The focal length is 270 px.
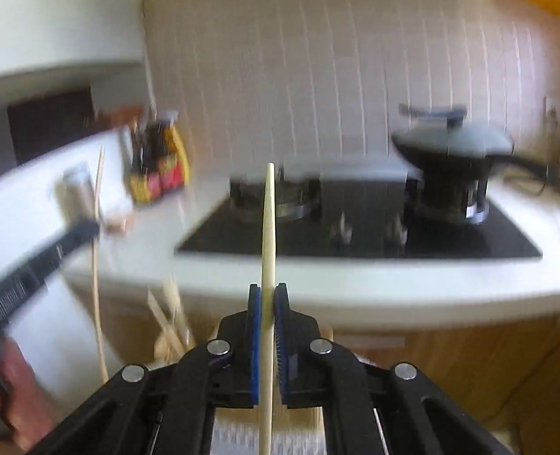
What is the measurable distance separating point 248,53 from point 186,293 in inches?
29.05

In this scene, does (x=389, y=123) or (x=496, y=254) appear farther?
(x=389, y=123)

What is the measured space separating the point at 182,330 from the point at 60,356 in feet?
1.758

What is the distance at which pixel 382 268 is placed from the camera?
0.398 m

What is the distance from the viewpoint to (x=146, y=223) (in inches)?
25.67

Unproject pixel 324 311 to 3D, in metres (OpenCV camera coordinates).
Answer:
(0.063, 0.117, 0.364)

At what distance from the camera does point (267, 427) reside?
0.111 meters

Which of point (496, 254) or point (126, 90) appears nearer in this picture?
point (496, 254)

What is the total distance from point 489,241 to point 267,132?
716 mm

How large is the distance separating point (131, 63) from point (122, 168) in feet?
1.362

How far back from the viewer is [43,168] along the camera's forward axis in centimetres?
46.8

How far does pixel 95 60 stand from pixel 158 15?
0.321 meters

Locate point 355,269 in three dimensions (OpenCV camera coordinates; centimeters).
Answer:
(11.7, 6.5, 40.5)

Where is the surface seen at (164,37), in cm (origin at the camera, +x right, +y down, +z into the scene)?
(-40.7, -68.7, 74.5)

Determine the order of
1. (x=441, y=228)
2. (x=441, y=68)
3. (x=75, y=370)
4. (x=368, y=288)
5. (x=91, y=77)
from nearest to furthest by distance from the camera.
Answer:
(x=368, y=288) < (x=441, y=228) < (x=75, y=370) < (x=441, y=68) < (x=91, y=77)

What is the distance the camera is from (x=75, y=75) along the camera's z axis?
61.5cm

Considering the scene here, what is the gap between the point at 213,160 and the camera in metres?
0.948

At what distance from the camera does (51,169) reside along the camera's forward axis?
19.46 inches

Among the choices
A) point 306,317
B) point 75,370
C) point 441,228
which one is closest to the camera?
point 306,317

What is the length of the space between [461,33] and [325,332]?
36.23 inches

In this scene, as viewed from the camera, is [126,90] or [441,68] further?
[126,90]

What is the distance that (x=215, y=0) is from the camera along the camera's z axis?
654mm

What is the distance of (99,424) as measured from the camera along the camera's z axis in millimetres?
45
